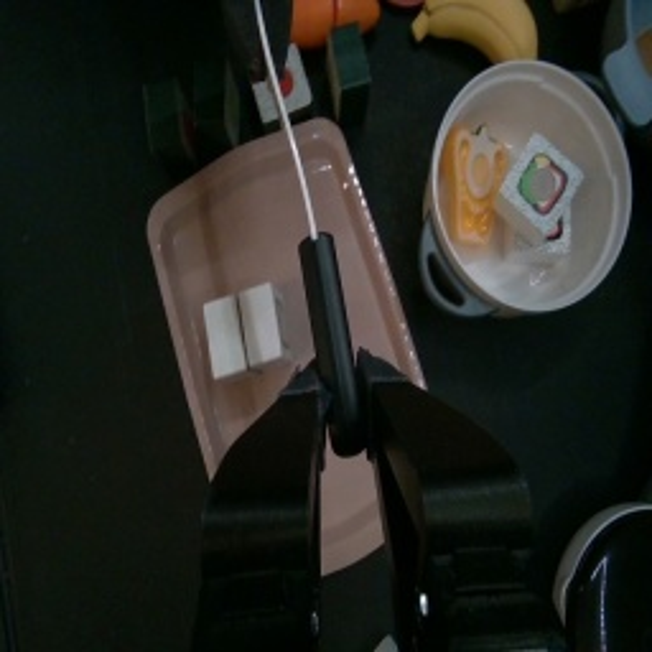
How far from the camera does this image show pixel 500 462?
7.8 cm

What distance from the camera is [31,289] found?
24.2cm

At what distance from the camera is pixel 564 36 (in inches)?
10.09

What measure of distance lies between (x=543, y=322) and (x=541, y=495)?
76mm

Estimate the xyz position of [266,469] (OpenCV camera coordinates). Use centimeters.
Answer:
(-1.2, 2.1, 8.0)

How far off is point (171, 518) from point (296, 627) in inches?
7.18

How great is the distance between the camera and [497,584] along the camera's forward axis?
0.069 meters

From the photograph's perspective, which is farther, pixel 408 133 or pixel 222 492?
pixel 408 133

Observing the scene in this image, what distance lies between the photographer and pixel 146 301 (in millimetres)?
239

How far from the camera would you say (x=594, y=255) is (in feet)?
0.691

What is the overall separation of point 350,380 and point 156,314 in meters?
0.165

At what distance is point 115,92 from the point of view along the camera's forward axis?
25.7 cm

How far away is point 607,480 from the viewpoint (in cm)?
22.7

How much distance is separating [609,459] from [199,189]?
0.879ft

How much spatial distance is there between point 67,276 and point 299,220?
0.144 m

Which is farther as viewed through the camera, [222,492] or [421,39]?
[421,39]

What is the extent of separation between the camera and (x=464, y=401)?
233mm

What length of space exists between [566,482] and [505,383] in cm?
5.3

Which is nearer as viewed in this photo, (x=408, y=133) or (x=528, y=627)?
(x=528, y=627)

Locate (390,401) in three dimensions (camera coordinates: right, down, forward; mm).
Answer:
(17, 14, 103)

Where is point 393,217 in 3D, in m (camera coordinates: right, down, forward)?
(0.042, -0.050, 0.245)
